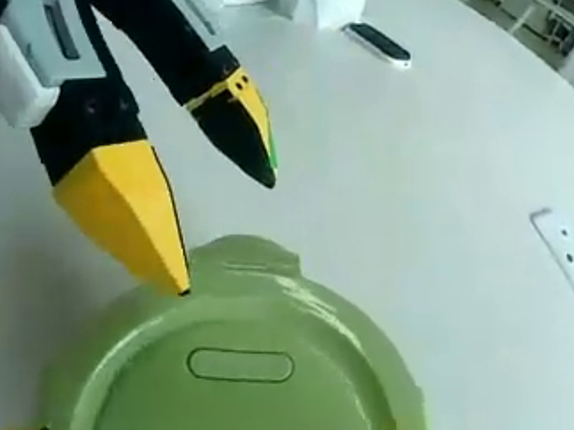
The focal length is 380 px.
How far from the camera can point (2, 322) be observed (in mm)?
199

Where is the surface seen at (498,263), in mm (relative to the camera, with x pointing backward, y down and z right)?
(-298, 37, 191)

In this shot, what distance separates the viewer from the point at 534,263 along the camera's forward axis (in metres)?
0.307

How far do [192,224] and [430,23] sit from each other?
0.688 meters

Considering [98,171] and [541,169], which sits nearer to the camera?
[98,171]

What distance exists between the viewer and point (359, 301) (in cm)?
25.6

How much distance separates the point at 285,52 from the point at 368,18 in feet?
0.849

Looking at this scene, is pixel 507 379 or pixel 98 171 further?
pixel 507 379

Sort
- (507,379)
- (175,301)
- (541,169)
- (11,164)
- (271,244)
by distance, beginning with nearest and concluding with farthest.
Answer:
1. (175,301)
2. (271,244)
3. (507,379)
4. (11,164)
5. (541,169)

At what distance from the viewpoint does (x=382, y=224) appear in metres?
0.303

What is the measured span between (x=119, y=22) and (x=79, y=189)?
99 millimetres

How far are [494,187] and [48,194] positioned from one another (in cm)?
43.5

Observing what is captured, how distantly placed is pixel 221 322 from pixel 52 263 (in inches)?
6.42

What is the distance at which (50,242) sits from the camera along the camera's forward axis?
0.809 feet

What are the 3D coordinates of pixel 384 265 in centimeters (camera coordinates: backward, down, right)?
(-27.8, 3.7, 7.5)

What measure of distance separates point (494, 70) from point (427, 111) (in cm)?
30.7

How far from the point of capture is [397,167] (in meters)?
0.352

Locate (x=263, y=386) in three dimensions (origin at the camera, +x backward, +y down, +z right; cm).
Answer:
(-14.3, 7.0, -0.8)

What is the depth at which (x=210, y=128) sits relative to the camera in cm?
16.8

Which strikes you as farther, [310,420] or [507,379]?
[507,379]

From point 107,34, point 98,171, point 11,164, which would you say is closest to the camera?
point 98,171

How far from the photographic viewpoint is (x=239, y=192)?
302 millimetres

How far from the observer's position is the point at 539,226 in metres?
0.341
